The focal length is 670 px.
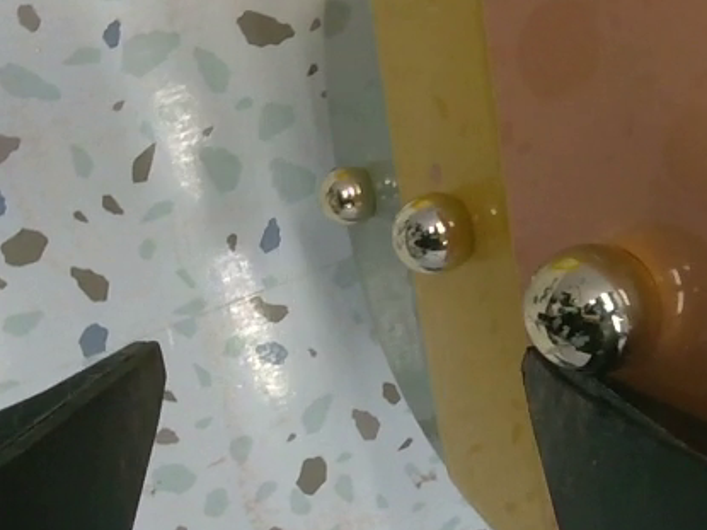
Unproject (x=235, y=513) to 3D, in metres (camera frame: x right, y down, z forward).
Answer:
(-0.059, 0.125, 0.335)

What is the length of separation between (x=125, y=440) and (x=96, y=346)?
0.624 feet

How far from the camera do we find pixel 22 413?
0.319 ft

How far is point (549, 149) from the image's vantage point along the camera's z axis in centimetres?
13.0

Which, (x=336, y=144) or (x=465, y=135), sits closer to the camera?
(x=465, y=135)

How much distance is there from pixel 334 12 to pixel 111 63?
0.098 metres

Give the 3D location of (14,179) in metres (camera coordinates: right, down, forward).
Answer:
(-0.140, -0.035, 0.274)

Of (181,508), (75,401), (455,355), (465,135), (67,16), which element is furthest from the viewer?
(181,508)

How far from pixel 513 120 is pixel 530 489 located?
0.110m

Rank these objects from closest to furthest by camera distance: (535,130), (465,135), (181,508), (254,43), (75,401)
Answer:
(75,401)
(535,130)
(465,135)
(254,43)
(181,508)

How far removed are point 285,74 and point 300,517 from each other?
0.728 ft

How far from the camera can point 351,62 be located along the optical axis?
0.241 metres

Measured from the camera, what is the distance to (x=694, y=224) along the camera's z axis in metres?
0.102

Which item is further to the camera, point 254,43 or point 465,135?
point 254,43

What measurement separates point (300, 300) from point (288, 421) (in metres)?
0.062

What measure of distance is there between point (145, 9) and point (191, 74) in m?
0.031

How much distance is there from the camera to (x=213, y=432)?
323mm

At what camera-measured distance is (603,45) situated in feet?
0.369

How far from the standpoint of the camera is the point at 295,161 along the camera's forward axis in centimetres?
30.9

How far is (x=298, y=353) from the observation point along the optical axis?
0.329 m

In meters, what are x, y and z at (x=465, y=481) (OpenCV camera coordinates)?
(0.040, 0.077, 0.237)

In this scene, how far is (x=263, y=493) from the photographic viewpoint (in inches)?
13.31

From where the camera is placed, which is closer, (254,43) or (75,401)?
(75,401)
